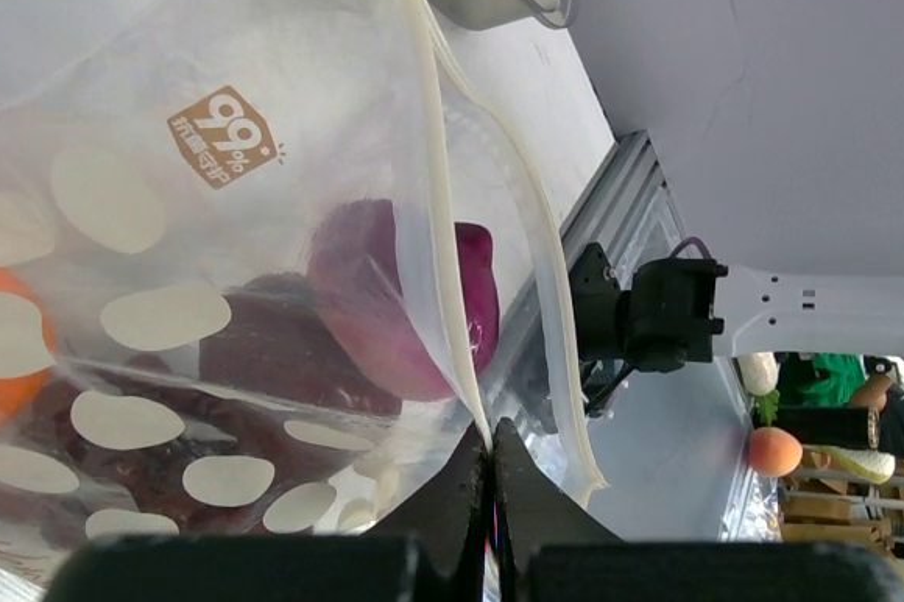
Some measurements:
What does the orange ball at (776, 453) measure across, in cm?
7.6 cm
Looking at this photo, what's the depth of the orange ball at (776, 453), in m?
0.945 m
